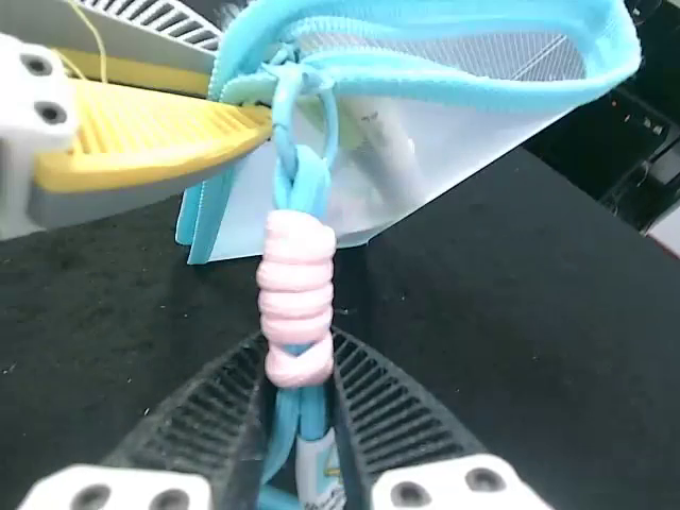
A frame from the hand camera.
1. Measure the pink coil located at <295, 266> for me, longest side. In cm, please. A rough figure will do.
Around 4 cm long.
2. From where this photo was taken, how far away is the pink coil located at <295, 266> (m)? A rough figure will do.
That's 0.11 m.
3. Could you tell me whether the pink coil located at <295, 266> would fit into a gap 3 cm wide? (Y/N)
Y
